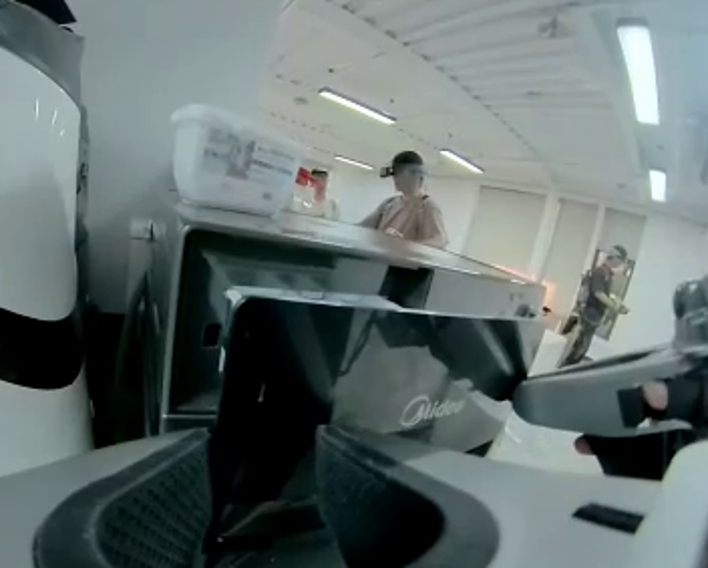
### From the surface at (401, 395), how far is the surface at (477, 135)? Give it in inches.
~203.5 in

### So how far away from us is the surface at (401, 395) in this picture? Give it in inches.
~5.3 in

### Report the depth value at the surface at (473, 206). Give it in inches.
~246.3 in

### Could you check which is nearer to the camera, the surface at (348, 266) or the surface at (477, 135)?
the surface at (348, 266)

